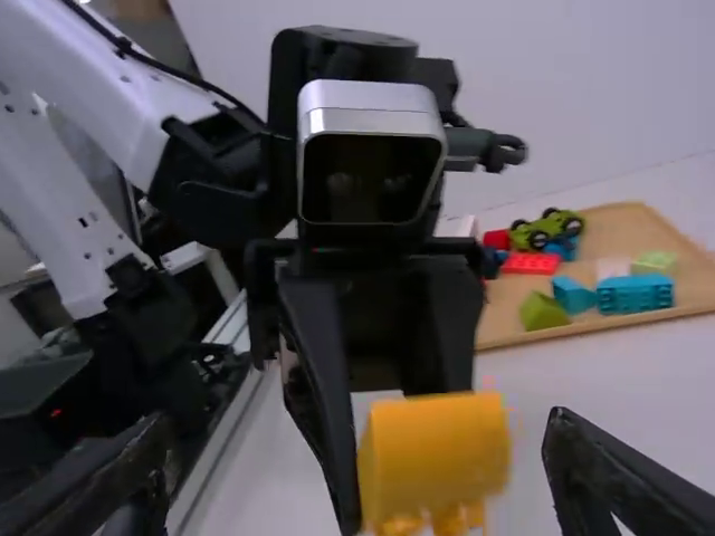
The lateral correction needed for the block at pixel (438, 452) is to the right.
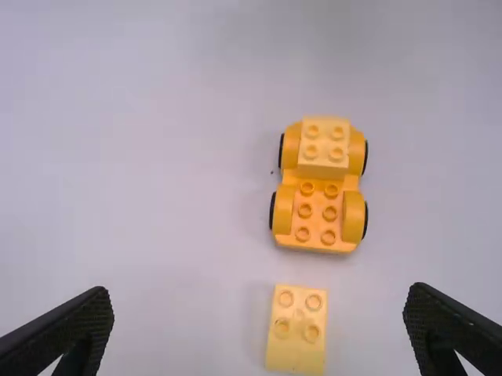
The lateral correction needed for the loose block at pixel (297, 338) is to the right.
